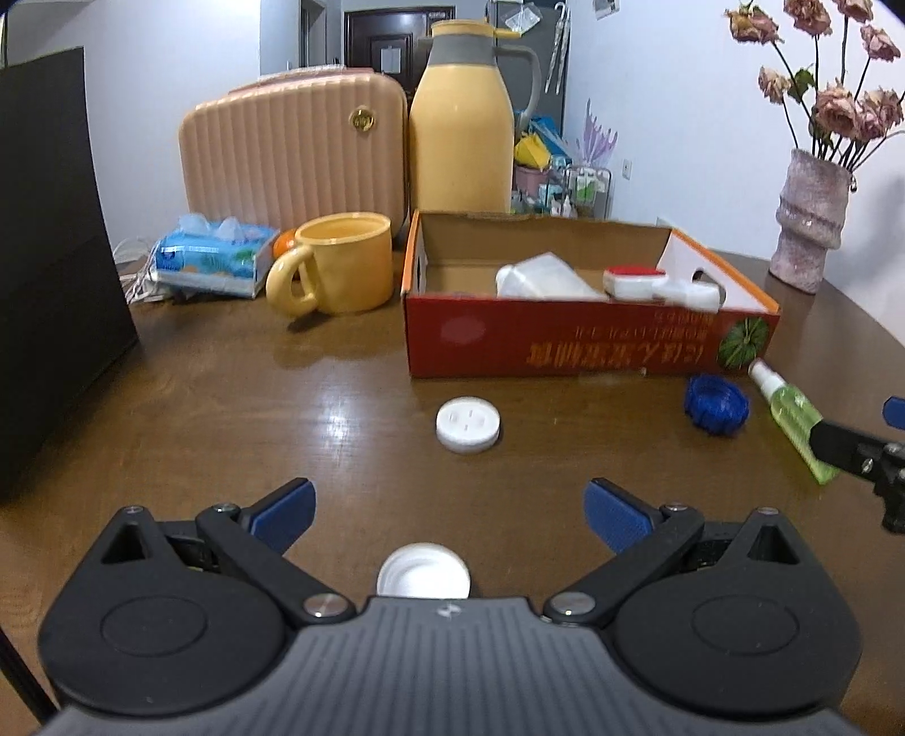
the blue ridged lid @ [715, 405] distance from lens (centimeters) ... 28
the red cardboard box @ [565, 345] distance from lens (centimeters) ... 30
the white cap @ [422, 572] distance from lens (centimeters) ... 18
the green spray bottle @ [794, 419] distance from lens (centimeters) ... 25
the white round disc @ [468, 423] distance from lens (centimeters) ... 27
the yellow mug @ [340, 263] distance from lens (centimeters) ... 36
